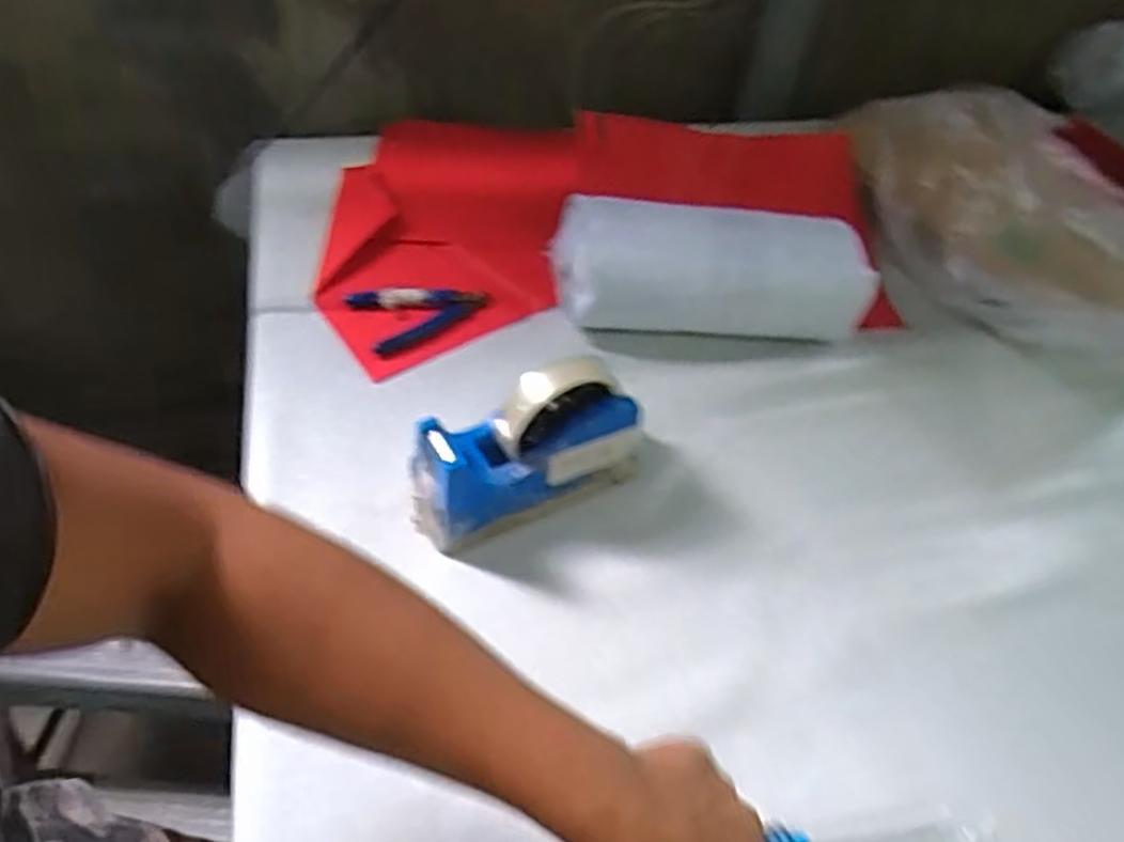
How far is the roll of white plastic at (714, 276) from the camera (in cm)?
69.3
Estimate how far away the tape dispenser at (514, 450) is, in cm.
55.0
